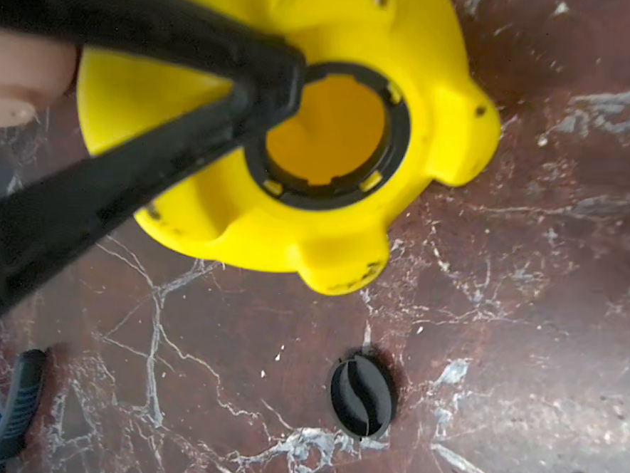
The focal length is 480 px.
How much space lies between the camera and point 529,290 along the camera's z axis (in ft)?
0.531

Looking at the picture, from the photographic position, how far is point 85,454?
413 millimetres

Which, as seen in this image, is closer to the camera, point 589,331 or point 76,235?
point 76,235

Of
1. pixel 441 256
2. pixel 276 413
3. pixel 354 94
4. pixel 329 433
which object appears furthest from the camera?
pixel 276 413

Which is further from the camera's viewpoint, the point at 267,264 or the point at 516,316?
the point at 516,316

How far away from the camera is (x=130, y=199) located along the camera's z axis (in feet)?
0.334

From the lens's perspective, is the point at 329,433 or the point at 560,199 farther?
the point at 329,433

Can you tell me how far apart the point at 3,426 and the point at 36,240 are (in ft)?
1.410

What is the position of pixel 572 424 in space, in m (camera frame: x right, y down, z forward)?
(0.091, 0.063, 0.154)

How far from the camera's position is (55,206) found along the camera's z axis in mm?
98

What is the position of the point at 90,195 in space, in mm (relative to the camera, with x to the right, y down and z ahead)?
(-38, -7, 99)

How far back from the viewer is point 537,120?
6.10 inches

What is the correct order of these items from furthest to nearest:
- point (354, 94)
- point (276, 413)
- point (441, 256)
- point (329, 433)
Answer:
1. point (276, 413)
2. point (329, 433)
3. point (441, 256)
4. point (354, 94)

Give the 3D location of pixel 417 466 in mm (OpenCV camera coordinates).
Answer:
(45, 92, 204)

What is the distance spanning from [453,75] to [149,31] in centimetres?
7.0

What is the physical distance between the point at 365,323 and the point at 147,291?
17.1cm

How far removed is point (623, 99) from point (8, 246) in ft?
0.516

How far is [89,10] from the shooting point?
3.09 inches

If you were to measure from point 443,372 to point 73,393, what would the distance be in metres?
0.322

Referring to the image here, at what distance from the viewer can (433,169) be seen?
0.428 ft

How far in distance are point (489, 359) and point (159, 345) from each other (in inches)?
8.77

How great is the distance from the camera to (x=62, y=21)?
0.077 metres

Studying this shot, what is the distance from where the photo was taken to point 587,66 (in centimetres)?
14.2
